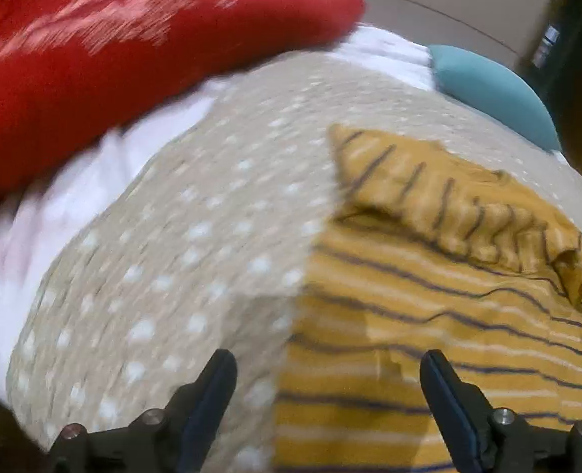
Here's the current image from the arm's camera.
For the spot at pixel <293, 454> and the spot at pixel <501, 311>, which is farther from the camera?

spot at pixel <501, 311>

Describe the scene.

A mustard-yellow garment with dark stripes lies partly folded on a pale patterned bedspread. A large red fabric item is at the top left and a teal cushion-like item is at the top right. Two black gripper fingers reach in from the bottom edge.

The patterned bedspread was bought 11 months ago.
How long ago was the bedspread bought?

11 months ago

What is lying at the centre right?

It is a partly folded striped garment.

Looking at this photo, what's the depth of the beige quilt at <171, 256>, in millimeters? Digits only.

220

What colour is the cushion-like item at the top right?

It is teal blue.

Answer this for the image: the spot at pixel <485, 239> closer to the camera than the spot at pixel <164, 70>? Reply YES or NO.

YES.

